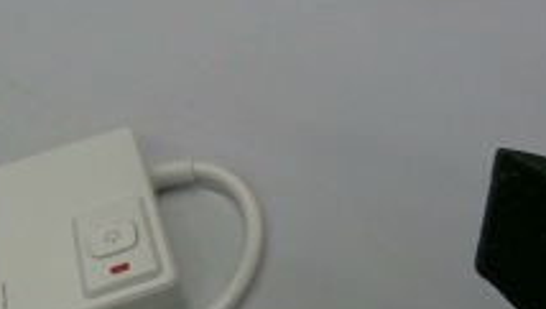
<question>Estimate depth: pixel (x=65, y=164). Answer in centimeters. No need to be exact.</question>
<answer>In camera coordinates, pixel (x=65, y=164) has a depth of 23 cm.</answer>
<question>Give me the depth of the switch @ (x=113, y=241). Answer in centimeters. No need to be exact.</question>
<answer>Looking through the camera, the switch @ (x=113, y=241) is about 20 cm away.</answer>
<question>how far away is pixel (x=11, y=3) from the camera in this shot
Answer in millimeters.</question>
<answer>Seen from the camera, pixel (x=11, y=3) lies at a depth of 367 mm.</answer>
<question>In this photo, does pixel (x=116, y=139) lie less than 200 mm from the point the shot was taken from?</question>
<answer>No.</answer>
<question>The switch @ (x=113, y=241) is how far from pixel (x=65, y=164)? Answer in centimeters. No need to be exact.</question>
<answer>The actual distance between pixel (x=65, y=164) and the switch @ (x=113, y=241) is close to 5 cm.</answer>
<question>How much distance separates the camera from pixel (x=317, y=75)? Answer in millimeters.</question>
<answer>The camera is separated from pixel (x=317, y=75) by 293 mm.</answer>
